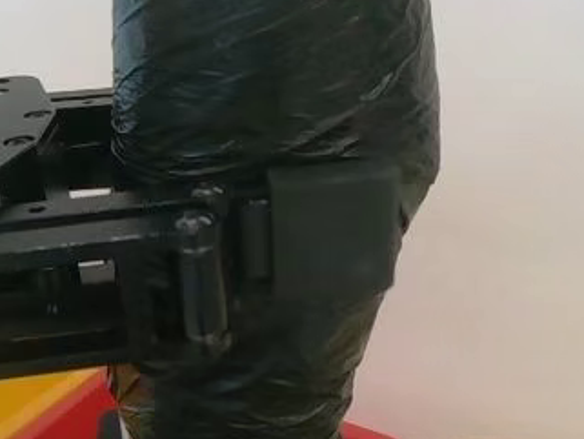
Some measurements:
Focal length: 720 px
Of the point at (20, 418) and the point at (108, 40), the more distant from the viewpoint is the point at (108, 40).
The point at (108, 40) and the point at (111, 250) sit about 39.7 cm from each other.
The depth at the point at (301, 390) is 11.7 cm.
From the viewpoint of this photo, the point at (111, 250) is 9.5 cm away.
The distance from the camera to the point at (246, 124) is 9.9 cm.
The image puts the point at (293, 255) at a depth of 10.3 cm.
The point at (13, 301) has a depth from the camera of 9.3 cm.
